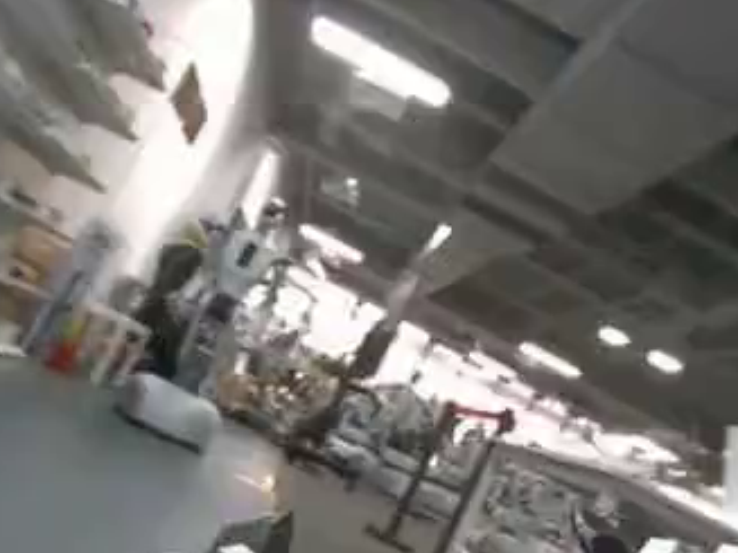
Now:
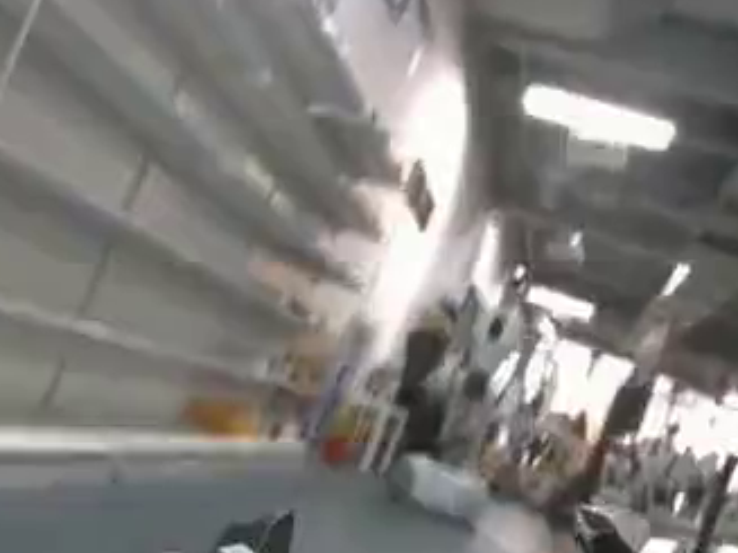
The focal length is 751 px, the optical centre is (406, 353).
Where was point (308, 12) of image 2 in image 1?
out of view
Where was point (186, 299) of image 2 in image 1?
out of view
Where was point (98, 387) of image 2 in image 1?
out of view
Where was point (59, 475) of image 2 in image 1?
out of view
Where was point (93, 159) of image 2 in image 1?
out of view
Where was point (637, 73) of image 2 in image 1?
[422, 26]
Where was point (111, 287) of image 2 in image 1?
out of view
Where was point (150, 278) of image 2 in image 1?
out of view
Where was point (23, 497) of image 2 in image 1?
out of view
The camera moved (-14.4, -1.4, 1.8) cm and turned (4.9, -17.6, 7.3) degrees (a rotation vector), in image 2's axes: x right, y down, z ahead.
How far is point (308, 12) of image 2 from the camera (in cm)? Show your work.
In image 1: out of view, so can't triangulate
Depth by eye ≈ 261.1 cm
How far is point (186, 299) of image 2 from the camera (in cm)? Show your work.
In image 1: out of view, so can't triangulate
Depth by eye ≈ 293.0 cm
